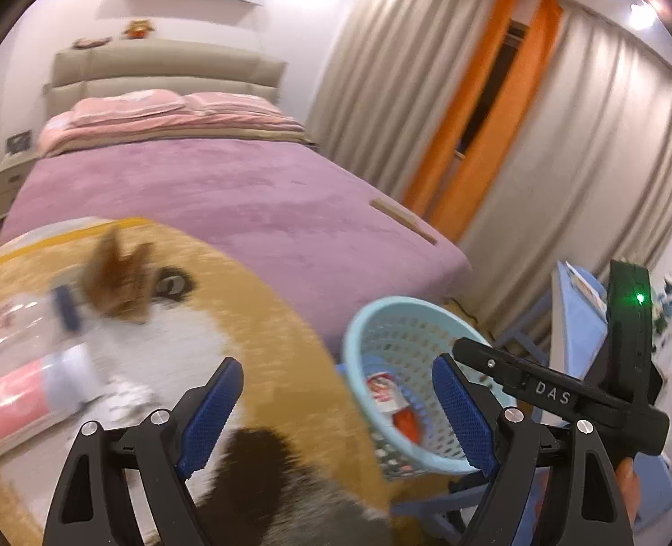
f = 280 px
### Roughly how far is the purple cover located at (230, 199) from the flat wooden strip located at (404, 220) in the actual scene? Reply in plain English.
Roughly 71.8 centimeters.

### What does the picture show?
A gripper is in a bedroom with a bed, long curtains, a basket and a round patterned surface with items on it.

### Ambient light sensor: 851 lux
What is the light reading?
851 lux

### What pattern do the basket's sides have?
The sides are covered in small holes.

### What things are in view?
Bed, curtains, basket, bottle, round mat, gripper

